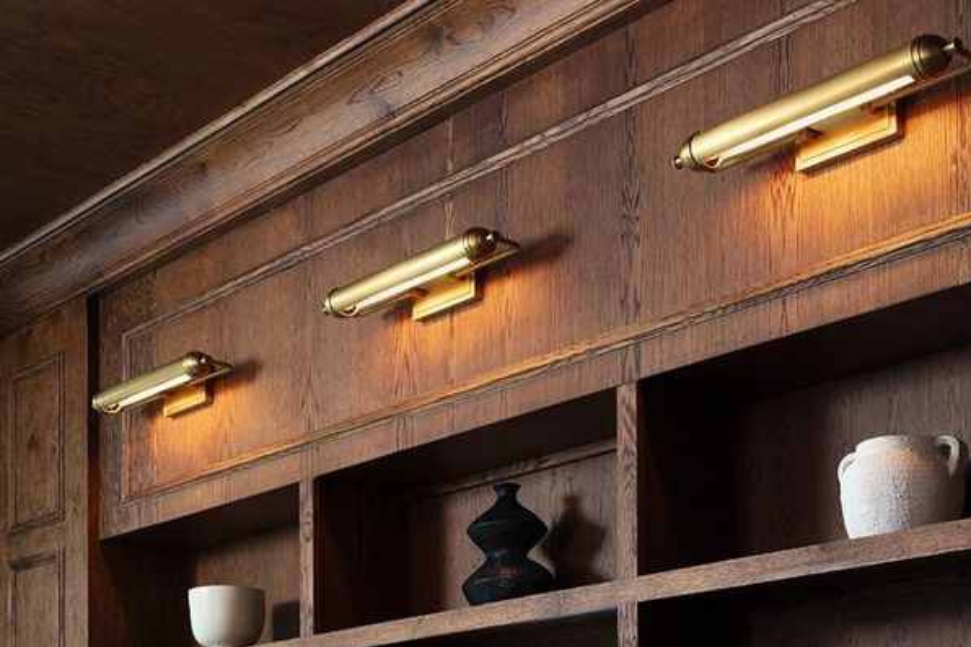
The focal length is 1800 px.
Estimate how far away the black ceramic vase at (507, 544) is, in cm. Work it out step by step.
Opposite edges: (507, 481), (507, 599)
True size ~ 19.2 cm
Size in the image = 599 - 481 = 118 px
Depth = focal length * true size / size in the image = 1800 * 19.2 / 118 = 292.9 cm
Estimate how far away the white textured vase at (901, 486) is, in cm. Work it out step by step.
Opposite edges: (838, 486), (965, 486)
True size ~ 15.9 cm
Size in the image = 965 - 838 = 127 px
Depth = focal length * true size / size in the image = 1800 * 15.9 / 127 = 225.4 cm
